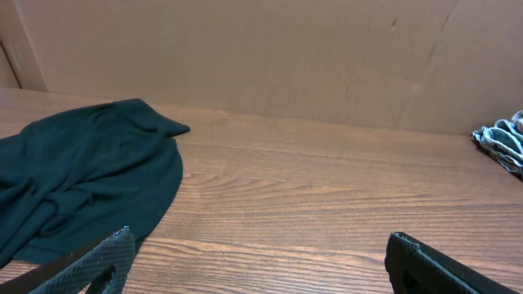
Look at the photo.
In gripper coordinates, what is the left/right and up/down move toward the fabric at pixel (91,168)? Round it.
Left: 0.23 m, then down: 0.11 m

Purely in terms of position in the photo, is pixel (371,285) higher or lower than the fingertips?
Lower

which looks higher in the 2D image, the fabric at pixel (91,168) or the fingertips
The fabric at pixel (91,168)

